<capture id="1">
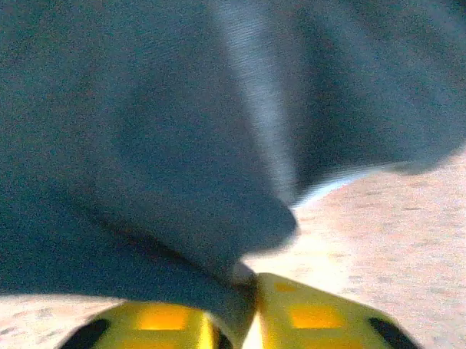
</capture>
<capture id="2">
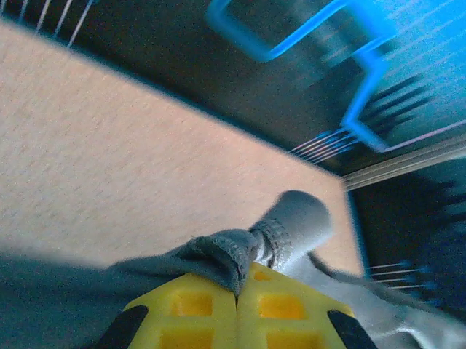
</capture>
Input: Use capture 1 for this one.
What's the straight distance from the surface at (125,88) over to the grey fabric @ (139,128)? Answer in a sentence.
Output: The 3D distance between the surface at (125,88) and the grey fabric @ (139,128) comes to 1.3 cm.
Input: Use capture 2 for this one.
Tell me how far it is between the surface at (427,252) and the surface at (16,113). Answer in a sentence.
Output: The surface at (16,113) lies at a distance from the surface at (427,252) of about 85.0 cm.
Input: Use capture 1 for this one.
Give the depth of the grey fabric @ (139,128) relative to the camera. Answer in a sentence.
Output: Along the camera's viewing axis, the grey fabric @ (139,128) is 9.5 cm out.
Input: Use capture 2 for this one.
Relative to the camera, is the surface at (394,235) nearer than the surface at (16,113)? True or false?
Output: False.
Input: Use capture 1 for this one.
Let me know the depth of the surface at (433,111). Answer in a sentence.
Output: The depth of the surface at (433,111) is 12.0 cm.
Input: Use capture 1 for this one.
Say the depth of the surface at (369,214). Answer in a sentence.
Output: The distance between the lens and the surface at (369,214) is 13.1 cm.
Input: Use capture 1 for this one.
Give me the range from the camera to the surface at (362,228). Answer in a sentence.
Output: The surface at (362,228) appears at a camera distance of 13.1 cm.
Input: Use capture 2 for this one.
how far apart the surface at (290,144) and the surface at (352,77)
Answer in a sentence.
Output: The actual distance between the surface at (290,144) and the surface at (352,77) is close to 22.3 cm.
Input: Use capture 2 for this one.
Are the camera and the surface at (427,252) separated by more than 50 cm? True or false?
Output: True.
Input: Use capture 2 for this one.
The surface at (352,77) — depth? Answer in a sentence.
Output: The z-distance from the camera to the surface at (352,77) is 48.2 cm.
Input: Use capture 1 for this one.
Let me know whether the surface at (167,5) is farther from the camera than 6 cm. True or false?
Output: True.
